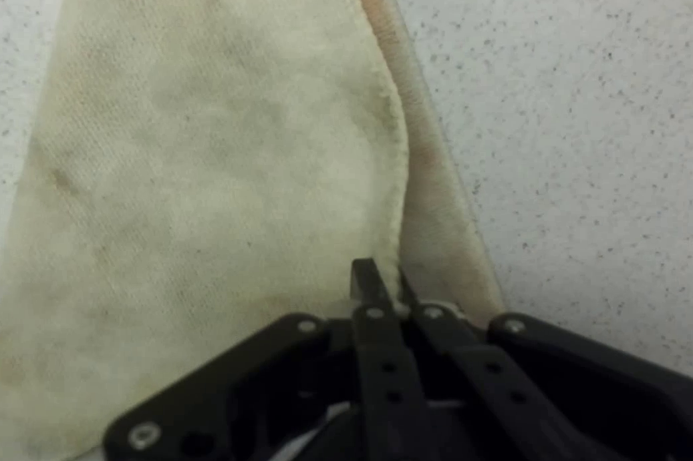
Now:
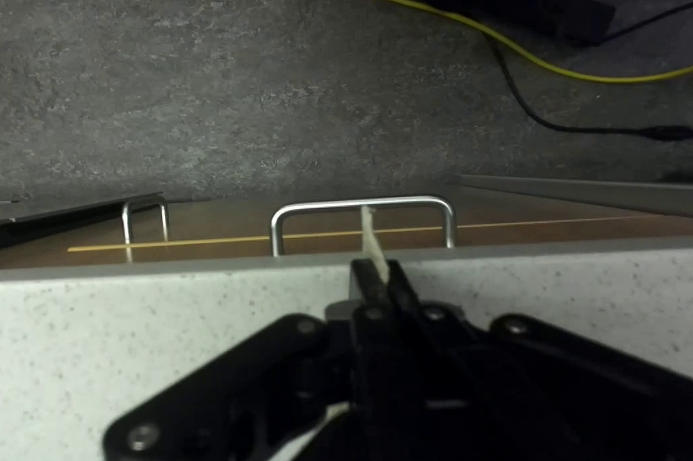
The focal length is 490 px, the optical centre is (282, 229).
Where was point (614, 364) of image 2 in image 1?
on the gripper
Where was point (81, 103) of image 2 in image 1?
out of view
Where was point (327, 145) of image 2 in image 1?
out of view
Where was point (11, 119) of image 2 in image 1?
out of view
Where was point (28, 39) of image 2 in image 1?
out of view
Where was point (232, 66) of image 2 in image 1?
out of view
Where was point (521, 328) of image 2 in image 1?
on the gripper
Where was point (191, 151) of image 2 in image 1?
out of view
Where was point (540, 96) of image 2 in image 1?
out of view
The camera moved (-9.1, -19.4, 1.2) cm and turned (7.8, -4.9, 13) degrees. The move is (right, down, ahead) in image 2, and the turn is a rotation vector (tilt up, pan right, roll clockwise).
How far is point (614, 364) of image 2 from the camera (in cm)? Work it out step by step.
In image 1: it moves with the camera, so can't triangulate
Depth ≈ 10.5 cm
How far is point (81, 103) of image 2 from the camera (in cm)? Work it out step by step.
In image 1: out of view, so can't triangulate
Depth ≈ 107.9 cm
